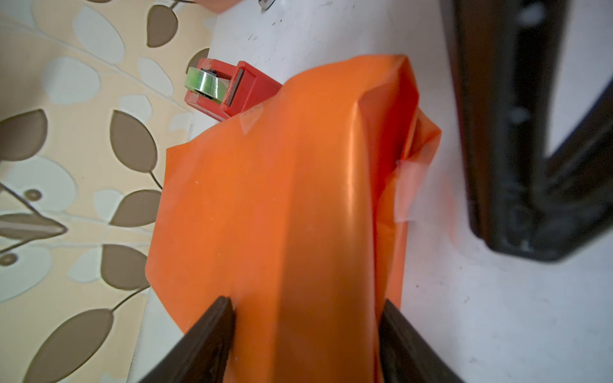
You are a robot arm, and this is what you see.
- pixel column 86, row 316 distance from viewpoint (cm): 36
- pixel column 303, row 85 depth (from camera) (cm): 9
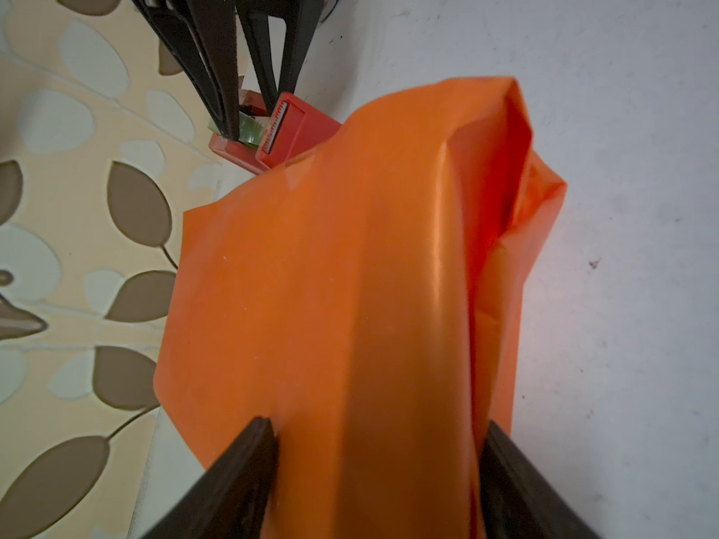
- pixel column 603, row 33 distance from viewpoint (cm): 13
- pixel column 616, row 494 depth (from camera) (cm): 9
